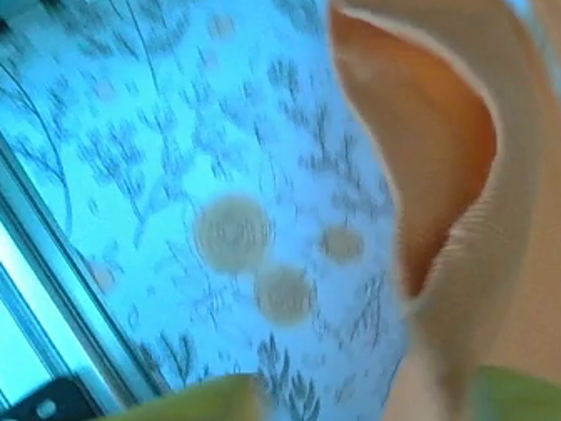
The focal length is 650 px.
depth of the spot at pixel (97, 398)
Report lengths in centimeters.
roughly 31.8 centimetres
What's the range from the camera to the spot at pixel (288, 326)? Report lengths in centimeters.
roughly 32.7 centimetres
Is the spot at pixel (30, 376) nearer than 70 centimetres to the camera or not?
yes
Can you measure the spot at pixel (344, 146) to the spot at pixel (284, 391)? Report lengths in centimeters.
roughly 12.6 centimetres
The spot at pixel (284, 391) closer than 48 centimetres to the lens?
yes
What's the depth of the spot at pixel (344, 146) in this frame? Report lengths in centimeters.
roughly 33.8 centimetres
Range to the spot at pixel (0, 246)? Report lengths in centimeters.
roughly 32.3 centimetres
